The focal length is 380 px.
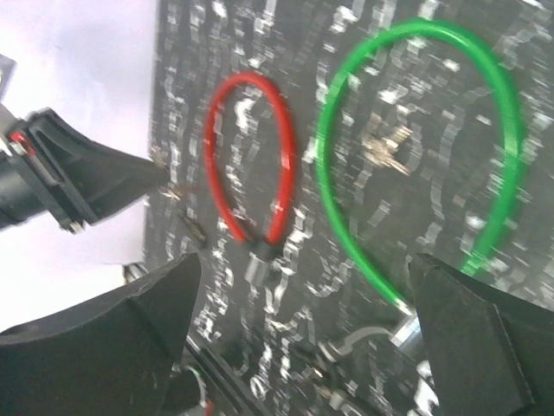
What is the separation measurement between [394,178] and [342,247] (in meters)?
0.091

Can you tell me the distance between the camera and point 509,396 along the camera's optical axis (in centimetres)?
7.3

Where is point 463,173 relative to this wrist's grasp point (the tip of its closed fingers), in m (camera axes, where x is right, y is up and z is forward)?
(0.128, 0.046, 0.121)

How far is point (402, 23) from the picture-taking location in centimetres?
29.4

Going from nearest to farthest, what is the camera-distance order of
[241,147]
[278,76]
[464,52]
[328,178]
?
[464,52], [328,178], [278,76], [241,147]

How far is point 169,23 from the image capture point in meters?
0.580

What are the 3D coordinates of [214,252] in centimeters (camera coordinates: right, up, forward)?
(-8.9, -6.4, 55.0)

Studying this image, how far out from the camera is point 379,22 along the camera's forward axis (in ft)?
1.019

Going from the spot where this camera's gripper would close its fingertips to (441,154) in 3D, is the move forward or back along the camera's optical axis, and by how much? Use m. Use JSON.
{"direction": "forward", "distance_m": 0.132}

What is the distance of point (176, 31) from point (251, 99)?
21.2cm

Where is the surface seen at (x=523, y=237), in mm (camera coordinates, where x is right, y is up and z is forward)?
(169, -21, 242)

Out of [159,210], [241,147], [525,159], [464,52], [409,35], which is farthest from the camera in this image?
[159,210]

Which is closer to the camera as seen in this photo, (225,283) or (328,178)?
(328,178)

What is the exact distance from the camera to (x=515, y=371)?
0.230ft

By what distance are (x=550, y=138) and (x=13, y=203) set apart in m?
0.415

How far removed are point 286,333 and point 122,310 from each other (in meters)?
0.377

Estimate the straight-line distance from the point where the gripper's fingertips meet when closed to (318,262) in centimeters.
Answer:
25.0

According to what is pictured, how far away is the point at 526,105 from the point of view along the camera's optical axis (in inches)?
9.18

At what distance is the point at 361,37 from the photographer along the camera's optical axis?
0.326 m

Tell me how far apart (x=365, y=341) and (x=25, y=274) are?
63.2cm

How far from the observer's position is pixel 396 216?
0.316 meters

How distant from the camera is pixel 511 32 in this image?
0.237 m

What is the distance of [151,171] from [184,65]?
24.3 cm

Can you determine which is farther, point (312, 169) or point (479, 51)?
point (312, 169)

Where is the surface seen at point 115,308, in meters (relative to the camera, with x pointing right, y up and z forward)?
(-0.038, -0.024, 0.092)

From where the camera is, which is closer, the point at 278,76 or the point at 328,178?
the point at 328,178

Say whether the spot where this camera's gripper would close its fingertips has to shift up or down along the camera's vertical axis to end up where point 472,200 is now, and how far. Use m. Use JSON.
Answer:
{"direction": "up", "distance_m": 0.026}
